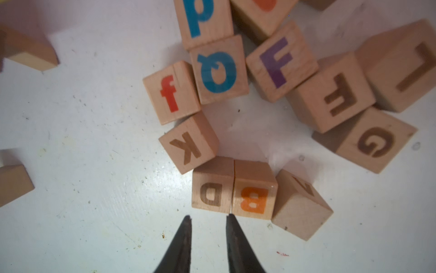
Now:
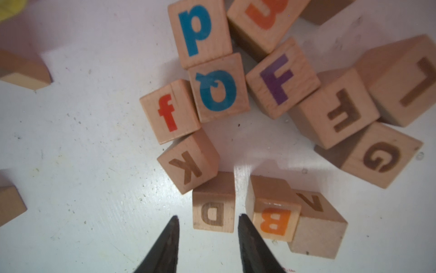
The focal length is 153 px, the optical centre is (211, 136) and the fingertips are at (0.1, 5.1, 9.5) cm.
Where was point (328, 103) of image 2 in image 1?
[325, 87]
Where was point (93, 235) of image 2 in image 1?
[97, 214]
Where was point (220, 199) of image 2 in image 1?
[219, 180]
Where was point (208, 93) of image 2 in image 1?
[208, 74]
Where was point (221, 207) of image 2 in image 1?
[219, 188]
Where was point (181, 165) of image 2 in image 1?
[182, 146]
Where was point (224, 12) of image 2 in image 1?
out of view
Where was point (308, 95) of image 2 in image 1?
[307, 79]
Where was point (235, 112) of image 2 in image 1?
[234, 94]
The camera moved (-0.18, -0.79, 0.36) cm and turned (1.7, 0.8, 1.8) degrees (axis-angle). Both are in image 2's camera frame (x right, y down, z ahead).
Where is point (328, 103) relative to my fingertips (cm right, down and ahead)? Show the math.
Same point in image 1: (325, 87)
Lens distortion: small, but non-square pixels can throw off triangulation
Depth ≈ 8.1 cm
Right of the camera = (x - centre x) · depth / focal length = (328 - 211) · 8.1 / 153 = 6.2 cm
Down from the camera = (y - centre y) · depth / focal length = (103 - 136) · 8.1 / 153 = -1.7 cm
Offset = (right, down, depth) - fingertips = (6.2, -1.7, 8.1) - (0.1, 5.1, 9.5) = (6.1, -6.8, -1.4) cm
Between the fingers? no
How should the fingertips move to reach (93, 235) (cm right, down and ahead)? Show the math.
Same point in image 1: (97, 214)
Lens distortion: small, but non-square pixels can throw off triangulation
Depth ≈ 16.8 cm
Right of the camera ≈ -13.0 cm
Down from the camera ≈ 10.2 cm
Offset = (right, down, depth) - fingertips = (-13.0, 10.2, 16.8) - (0.1, 5.1, 9.5) = (-13.1, 5.1, 7.3) cm
Between the fingers? no
